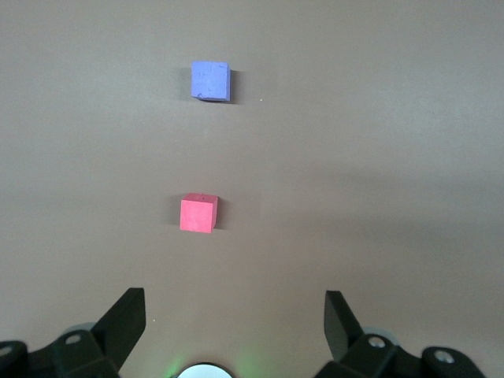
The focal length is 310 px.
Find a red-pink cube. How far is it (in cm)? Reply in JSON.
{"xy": [198, 208], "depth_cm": 56.9}
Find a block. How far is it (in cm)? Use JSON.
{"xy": [210, 83], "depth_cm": 52.1}
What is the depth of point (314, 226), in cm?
63.0
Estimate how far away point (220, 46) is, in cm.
56.3
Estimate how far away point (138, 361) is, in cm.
71.4
